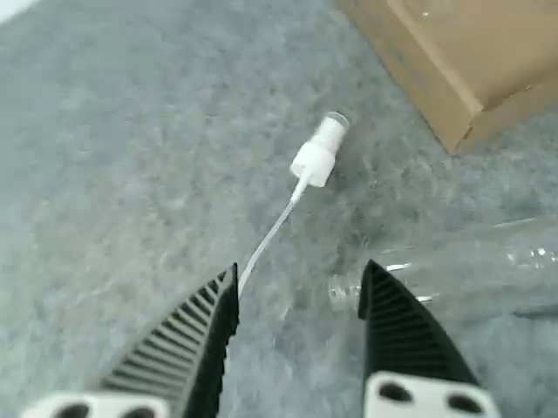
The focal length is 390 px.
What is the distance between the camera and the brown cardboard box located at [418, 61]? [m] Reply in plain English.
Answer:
It's 0.213 m away.
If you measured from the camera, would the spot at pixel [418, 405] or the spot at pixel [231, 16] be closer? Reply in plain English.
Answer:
The spot at pixel [418, 405] is the nearer one.
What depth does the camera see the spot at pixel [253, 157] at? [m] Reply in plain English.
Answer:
Roughly 0.236 m.
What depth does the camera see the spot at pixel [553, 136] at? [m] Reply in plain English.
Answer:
The spot at pixel [553, 136] sits about 0.207 m away.
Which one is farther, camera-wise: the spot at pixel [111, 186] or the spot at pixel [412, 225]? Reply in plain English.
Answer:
The spot at pixel [111, 186] is the farther one.
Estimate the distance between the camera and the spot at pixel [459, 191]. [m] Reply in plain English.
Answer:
Close to 0.212 m.
